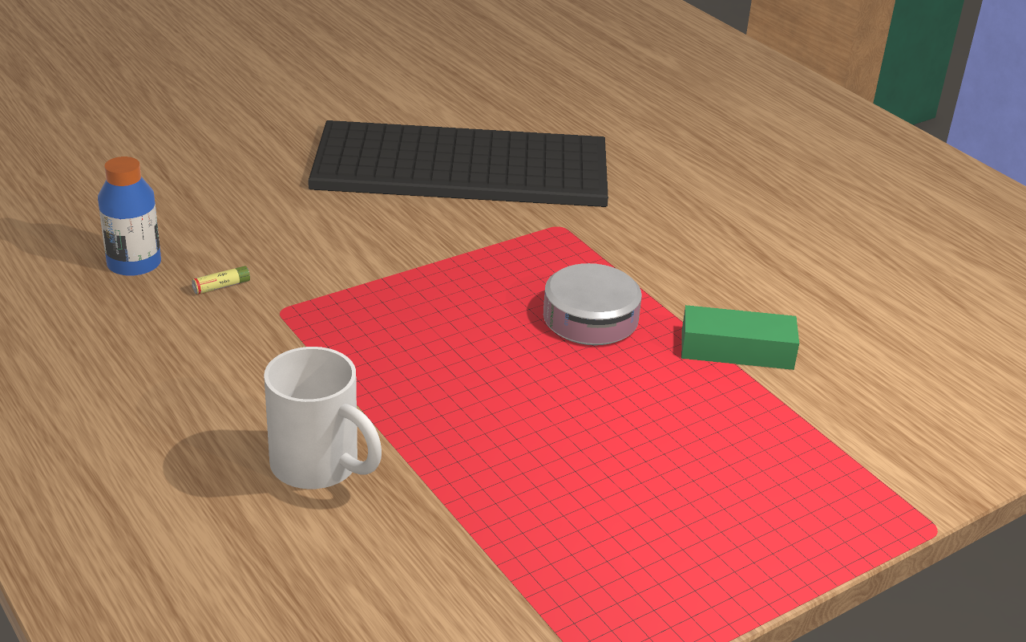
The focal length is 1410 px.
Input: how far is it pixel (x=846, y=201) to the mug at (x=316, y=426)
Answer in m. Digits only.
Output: 0.68
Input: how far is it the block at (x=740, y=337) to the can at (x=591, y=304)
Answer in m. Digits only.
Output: 0.13
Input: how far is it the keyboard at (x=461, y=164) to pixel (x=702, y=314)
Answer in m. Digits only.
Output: 0.35
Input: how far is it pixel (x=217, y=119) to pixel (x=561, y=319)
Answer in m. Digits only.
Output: 0.53
